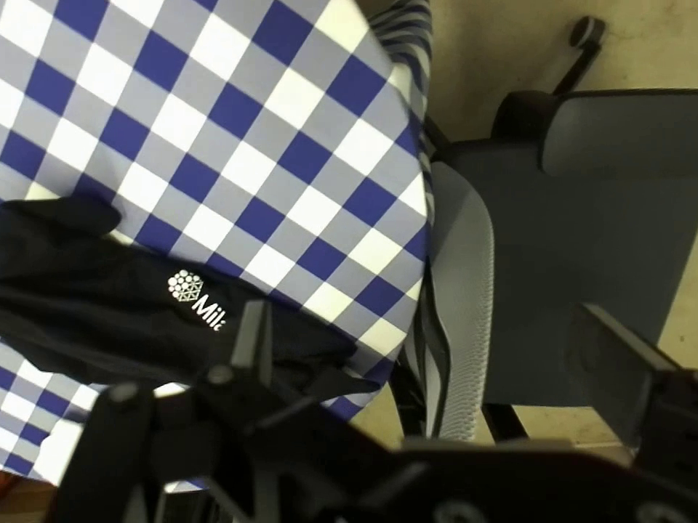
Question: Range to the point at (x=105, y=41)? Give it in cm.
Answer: approx. 47.4 cm

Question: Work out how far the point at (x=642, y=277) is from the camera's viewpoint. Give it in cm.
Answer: approx. 86.1 cm

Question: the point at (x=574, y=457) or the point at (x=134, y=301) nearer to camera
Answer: the point at (x=574, y=457)

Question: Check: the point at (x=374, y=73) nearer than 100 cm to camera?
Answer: yes

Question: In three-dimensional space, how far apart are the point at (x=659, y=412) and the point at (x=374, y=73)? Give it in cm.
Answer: approx. 42.9 cm

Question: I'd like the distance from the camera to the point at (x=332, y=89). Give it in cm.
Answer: approx. 49.1 cm

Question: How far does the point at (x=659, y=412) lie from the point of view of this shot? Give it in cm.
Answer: approx. 10.5 cm

